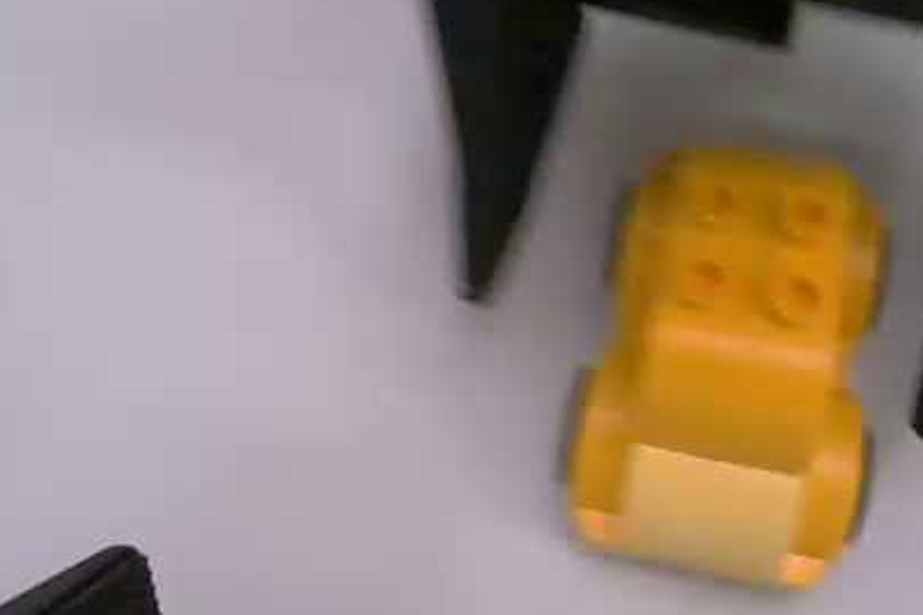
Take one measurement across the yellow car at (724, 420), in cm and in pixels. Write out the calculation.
Actual size ≈ 8.4 cm
Opposite edges: (697, 573), (774, 151)
Size in the image = √((774 − 697)² + (573 − 151)²) = 429 px
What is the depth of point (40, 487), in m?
0.202
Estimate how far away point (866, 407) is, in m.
0.208
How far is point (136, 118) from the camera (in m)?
0.247
